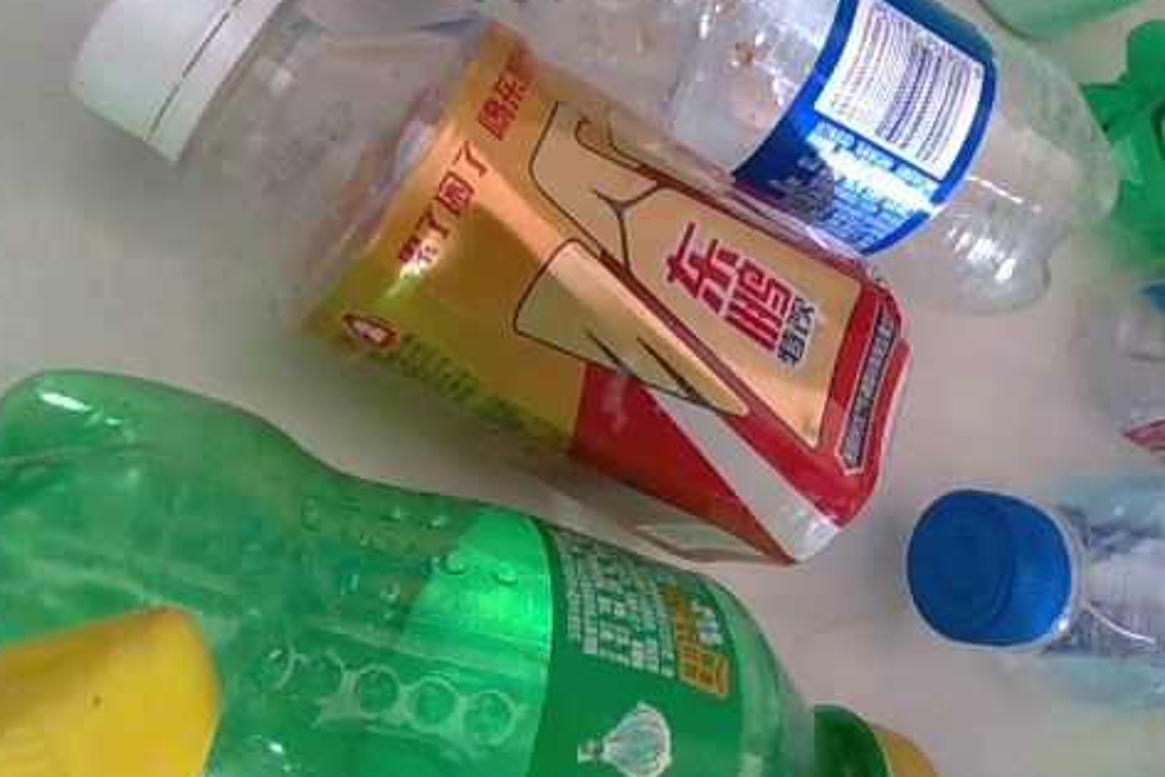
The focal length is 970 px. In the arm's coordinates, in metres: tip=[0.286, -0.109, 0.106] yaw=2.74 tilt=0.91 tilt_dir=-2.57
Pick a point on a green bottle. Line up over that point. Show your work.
Green bottle: at (502, 696)
Spot straight below the gripper: (533, 637)
Offset right in the image ≈ -0.004 m
Offset up in the image ≈ -0.007 m
Image right, in the arm's axes = (cos(yaw), sin(yaw)) = (cos(2.74), sin(2.74)) = (-0.920, 0.391)
Image up, in the arm's axes = (-sin(yaw), cos(yaw)) = (-0.391, -0.920)
Move = offset right × image right + offset up × image up = -0.004 × (-0.920, 0.391) + (-0.007) × (-0.391, -0.920) = (0.006, 0.005) m
Goal = tip + move = (0.286, -0.109) + (0.006, 0.005) = (0.292, -0.104) m
Distance to move = √(0.006² + 0.005²) = 0.008 m
Lined up before the move (within 0.02 m)? 0.008 < 0.02, so yes
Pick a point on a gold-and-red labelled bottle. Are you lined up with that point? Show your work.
Gold-and-red labelled bottle: at (601, 326)
Spot straight below the gripper: (533, 637)
Offset right in the image ≈ 0.010 m
Offset up in the image ≈ 0.041 m
Image right, in the arm's axes = (cos(yaw), sin(yaw)) = (cos(2.74), sin(2.74)) = (-0.920, 0.391)
Image up, in the arm's axes = (-sin(yaw), cos(yaw)) = (-0.391, -0.920)
Move = offset right × image right + offset up × image up = 0.010 × (-0.920, 0.391) + 0.041 × (-0.391, -0.920) = (-0.025, -0.034) m
Goal = tip + move = (0.286, -0.109) + (-0.025, -0.034) = (0.261, -0.143) m
Distance to move = √((-0.025)² + (-0.034)²) = 0.042 m
Lined up (within 0.02 m)? 0.042 ≥ 0.02, so no
